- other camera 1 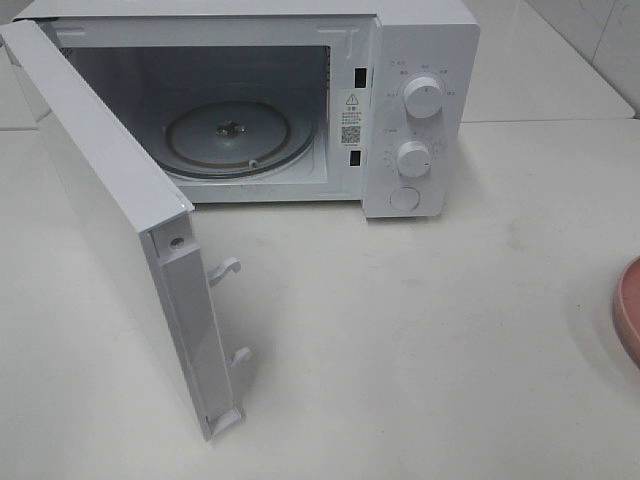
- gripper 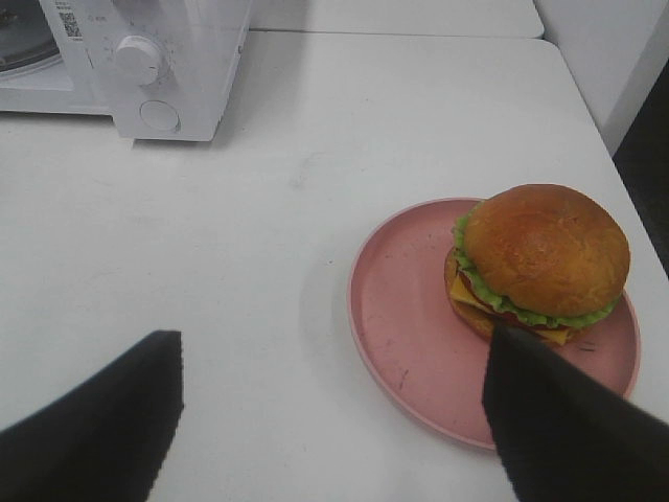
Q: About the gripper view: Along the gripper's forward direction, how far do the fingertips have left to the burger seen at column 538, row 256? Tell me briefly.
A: Roughly 18.9 cm ahead of the tips.
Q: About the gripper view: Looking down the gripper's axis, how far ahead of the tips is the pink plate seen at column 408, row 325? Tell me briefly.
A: 23.9 cm or so.
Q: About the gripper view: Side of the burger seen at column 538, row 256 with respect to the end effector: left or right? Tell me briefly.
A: Hmm, right.
